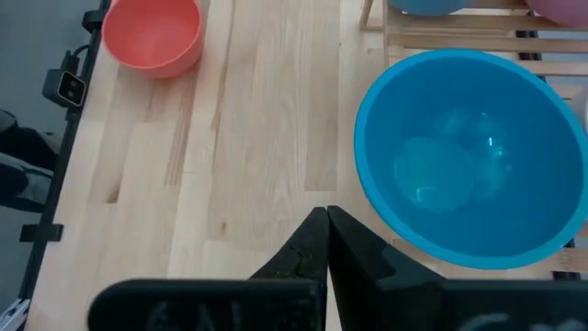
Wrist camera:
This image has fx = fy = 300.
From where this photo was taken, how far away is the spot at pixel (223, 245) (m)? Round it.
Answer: 0.42 m
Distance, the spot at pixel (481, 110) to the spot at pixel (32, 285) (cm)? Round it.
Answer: 59 cm
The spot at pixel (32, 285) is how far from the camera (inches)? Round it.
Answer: 16 in
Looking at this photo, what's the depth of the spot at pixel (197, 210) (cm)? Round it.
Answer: 44 cm
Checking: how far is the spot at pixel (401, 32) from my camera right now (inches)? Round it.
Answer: 12 in
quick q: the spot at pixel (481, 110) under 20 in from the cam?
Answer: yes
